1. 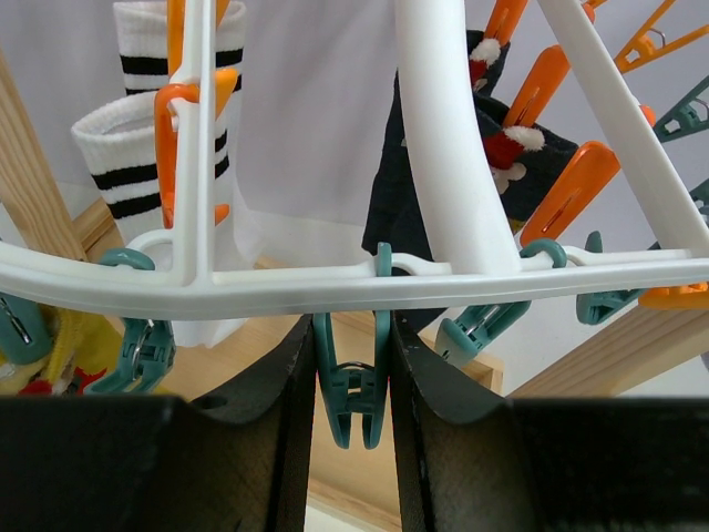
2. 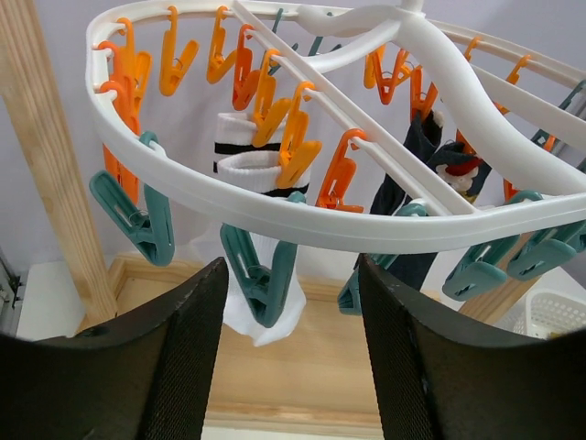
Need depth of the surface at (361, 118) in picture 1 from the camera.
Around 53.3 centimeters.
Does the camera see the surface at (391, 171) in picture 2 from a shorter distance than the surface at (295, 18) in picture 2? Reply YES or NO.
YES.
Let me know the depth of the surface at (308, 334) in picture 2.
Around 59.7 centimeters.
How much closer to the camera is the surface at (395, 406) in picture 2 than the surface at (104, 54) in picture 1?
37.1 centimeters.
